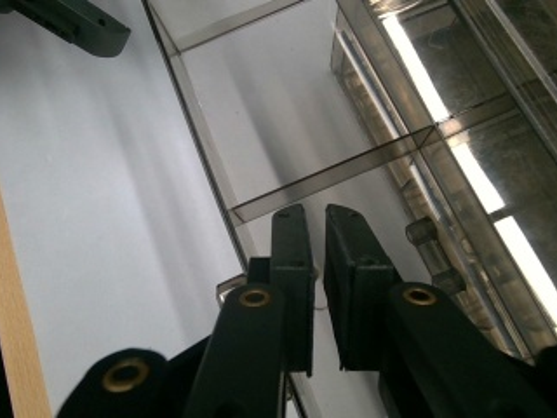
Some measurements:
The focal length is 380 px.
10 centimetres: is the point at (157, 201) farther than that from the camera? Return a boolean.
True
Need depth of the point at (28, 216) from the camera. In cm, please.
The depth is 20.3 centimetres.
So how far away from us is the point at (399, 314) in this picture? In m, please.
0.065 metres.
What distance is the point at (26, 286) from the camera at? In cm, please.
The point at (26, 286) sits about 19.3 centimetres away.
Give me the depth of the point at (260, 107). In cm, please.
Roughly 21.2 centimetres from the viewpoint.
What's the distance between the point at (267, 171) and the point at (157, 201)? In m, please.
approx 0.060 metres
